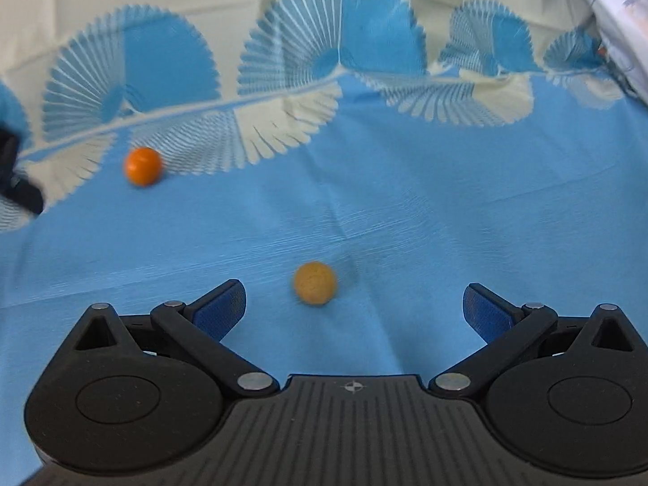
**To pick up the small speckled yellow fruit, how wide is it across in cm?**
2.5

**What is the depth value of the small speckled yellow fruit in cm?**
18.5

